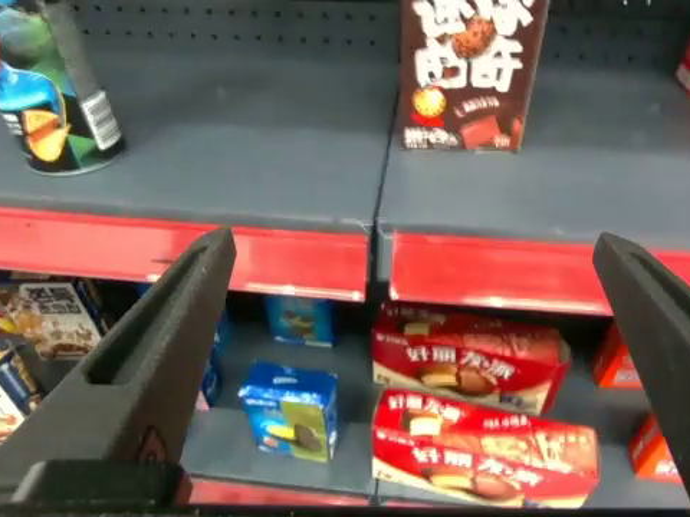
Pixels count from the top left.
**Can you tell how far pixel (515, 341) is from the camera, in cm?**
54.6 centimetres

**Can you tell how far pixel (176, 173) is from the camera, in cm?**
34.2 centimetres

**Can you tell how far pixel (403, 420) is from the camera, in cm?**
49.2 centimetres

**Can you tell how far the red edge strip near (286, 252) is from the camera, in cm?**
29.5 centimetres

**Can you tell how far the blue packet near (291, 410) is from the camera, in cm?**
51.6 centimetres

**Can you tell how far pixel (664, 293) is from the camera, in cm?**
9.1 centimetres

